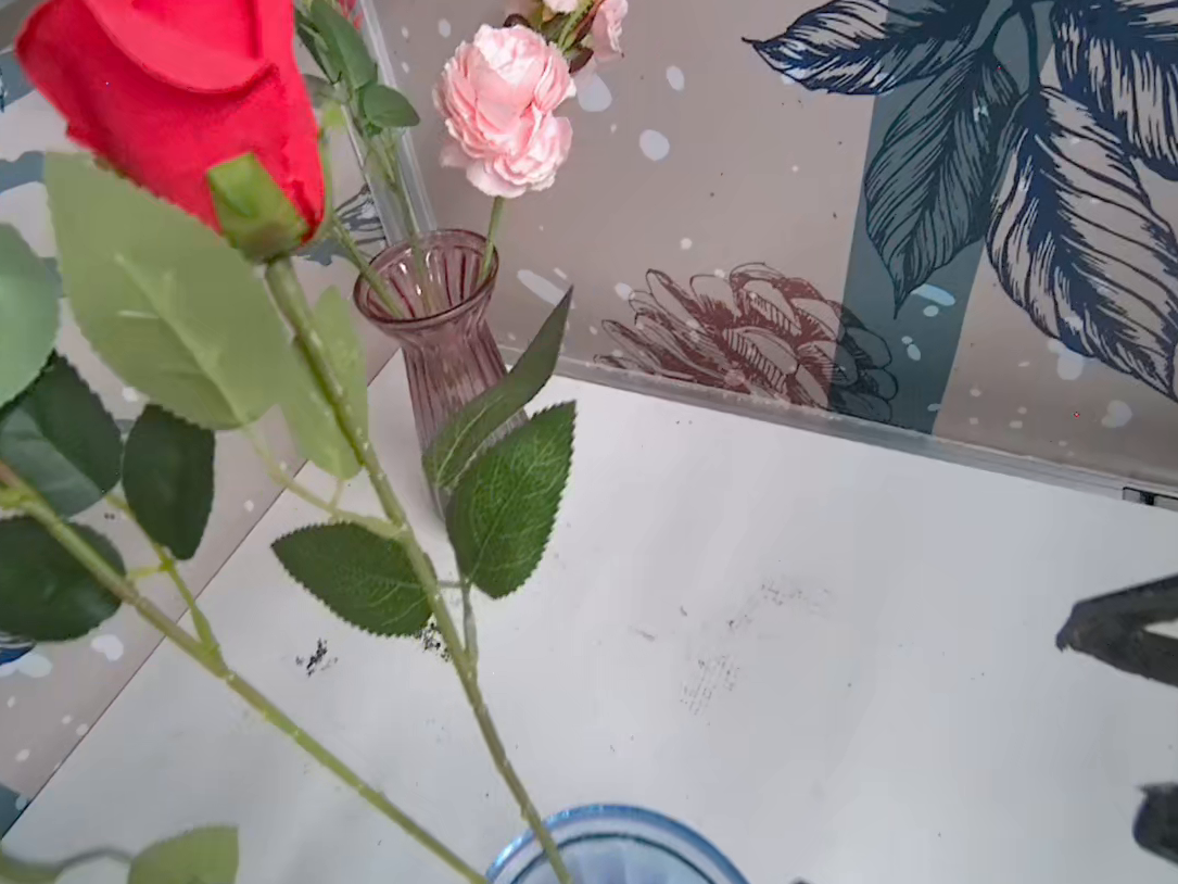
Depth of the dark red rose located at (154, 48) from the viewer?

About 12.3cm.

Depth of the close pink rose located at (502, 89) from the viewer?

About 35.1cm.

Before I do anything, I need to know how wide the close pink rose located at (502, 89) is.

About 5.6cm.

